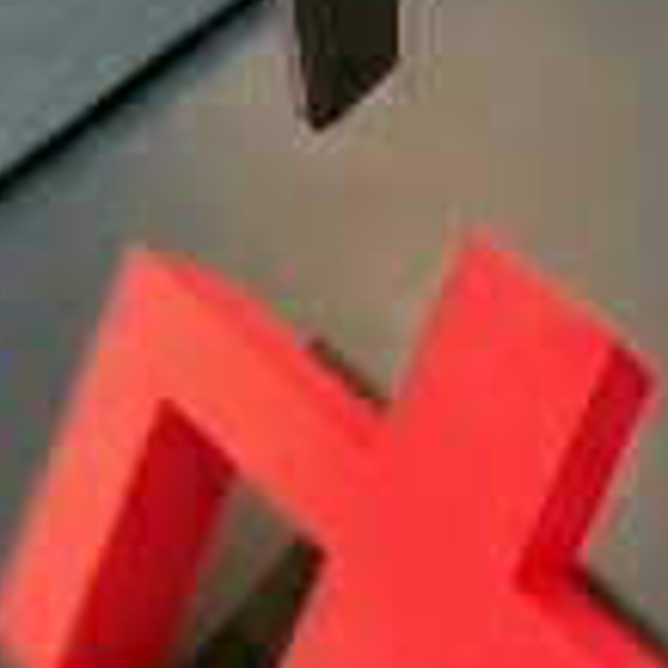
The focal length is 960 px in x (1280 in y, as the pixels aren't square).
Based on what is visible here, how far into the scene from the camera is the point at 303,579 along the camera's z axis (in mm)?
228

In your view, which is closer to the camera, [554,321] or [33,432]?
[554,321]

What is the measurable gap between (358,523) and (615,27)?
23.7 centimetres

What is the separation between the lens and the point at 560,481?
0.147m

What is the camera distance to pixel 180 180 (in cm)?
32.0

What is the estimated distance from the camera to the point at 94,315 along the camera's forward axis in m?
0.292

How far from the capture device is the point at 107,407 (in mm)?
193

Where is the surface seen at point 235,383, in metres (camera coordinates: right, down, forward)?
(-0.017, 0.007, 0.178)

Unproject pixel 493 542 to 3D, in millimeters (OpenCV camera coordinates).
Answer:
(25, 25, 148)

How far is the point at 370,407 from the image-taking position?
0.648 feet

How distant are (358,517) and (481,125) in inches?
7.27

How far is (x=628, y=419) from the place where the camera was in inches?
6.22

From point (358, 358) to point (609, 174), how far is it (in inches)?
3.88

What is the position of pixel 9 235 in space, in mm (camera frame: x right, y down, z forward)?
(-98, -22, 313)

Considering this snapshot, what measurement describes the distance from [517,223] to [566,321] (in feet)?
0.504

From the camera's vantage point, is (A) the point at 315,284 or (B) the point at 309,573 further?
(A) the point at 315,284

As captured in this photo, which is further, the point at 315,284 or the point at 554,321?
the point at 315,284

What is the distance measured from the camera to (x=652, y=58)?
33.6 centimetres

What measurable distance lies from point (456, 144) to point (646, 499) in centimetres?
12.0

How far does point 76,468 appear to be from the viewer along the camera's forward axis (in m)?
0.196

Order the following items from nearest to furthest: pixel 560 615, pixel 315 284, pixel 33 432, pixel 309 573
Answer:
pixel 560 615 → pixel 309 573 → pixel 33 432 → pixel 315 284

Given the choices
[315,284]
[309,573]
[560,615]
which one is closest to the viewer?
[560,615]

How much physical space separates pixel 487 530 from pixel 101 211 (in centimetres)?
19.9
